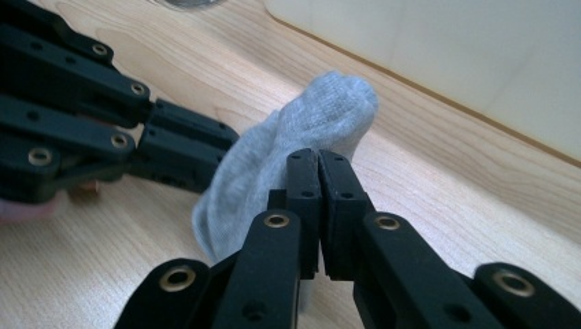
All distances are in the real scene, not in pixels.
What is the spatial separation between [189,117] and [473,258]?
0.13 meters

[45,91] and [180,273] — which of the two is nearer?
[180,273]

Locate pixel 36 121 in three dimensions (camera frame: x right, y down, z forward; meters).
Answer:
(-0.074, -0.013, 0.087)

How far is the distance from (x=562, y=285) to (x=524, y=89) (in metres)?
0.08

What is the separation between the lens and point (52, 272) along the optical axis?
0.424 feet

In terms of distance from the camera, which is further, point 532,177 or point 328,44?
point 328,44

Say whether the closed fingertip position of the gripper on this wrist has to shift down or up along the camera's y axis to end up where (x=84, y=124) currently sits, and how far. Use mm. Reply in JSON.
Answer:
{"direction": "up", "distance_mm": 19}

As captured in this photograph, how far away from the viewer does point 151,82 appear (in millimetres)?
188

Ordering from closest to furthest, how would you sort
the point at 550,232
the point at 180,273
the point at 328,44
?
the point at 180,273 → the point at 550,232 → the point at 328,44

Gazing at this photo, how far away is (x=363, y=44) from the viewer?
6.88 inches

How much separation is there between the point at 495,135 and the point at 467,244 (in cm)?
6.6

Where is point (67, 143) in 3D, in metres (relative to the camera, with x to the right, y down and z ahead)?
(-0.067, -0.006, 0.090)

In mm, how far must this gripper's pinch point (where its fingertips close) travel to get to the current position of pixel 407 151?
68

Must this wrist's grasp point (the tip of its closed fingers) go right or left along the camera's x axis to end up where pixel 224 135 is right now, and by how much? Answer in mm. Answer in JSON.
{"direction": "left", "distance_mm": 36}

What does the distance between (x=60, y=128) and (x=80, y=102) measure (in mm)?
28

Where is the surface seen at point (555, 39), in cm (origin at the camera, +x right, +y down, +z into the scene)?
(10.0, -4.7, 11.2)

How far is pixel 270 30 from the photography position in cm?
20.9

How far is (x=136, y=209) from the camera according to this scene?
14.3 cm

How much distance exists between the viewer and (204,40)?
20.7 centimetres

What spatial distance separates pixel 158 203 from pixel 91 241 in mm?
33

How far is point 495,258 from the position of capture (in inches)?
4.90

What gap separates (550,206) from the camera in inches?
5.33

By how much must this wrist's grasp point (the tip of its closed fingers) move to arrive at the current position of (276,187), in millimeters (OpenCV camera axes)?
(-13, 0, -21)

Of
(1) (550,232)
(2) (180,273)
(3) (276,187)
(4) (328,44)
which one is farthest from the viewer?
(4) (328,44)

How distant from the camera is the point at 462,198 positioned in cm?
13.9

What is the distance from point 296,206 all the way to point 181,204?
87mm

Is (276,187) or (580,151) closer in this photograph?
(276,187)
